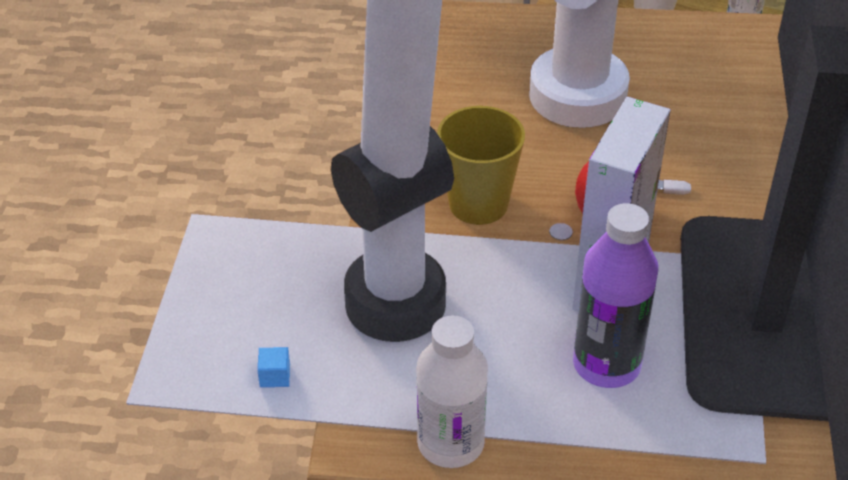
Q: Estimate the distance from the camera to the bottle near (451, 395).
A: 96 cm
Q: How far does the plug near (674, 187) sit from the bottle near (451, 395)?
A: 38 cm
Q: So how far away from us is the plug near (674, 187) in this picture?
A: 124 cm
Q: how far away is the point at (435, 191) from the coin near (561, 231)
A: 22 cm
